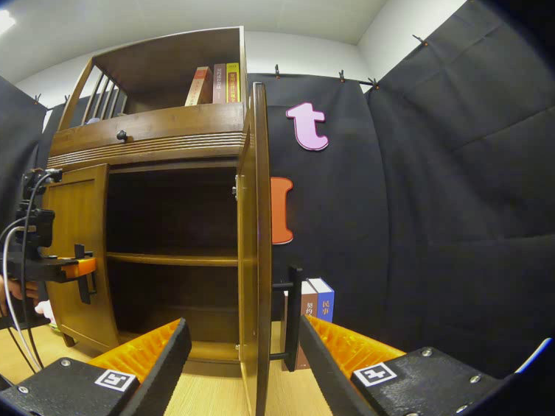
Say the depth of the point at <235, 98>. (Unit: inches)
25.0in
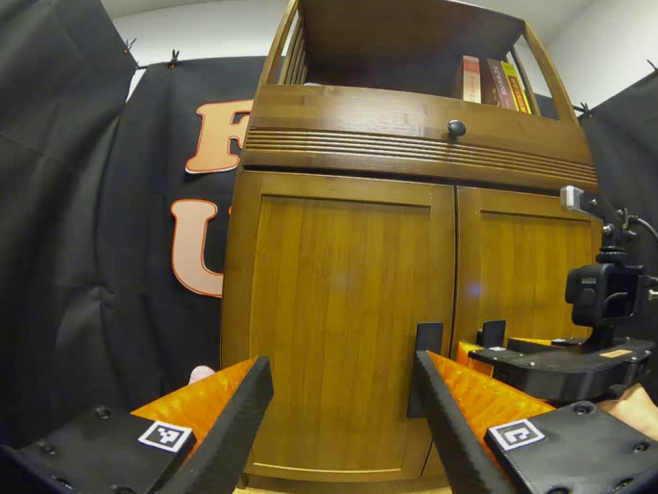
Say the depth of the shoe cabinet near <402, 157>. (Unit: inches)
14.6in
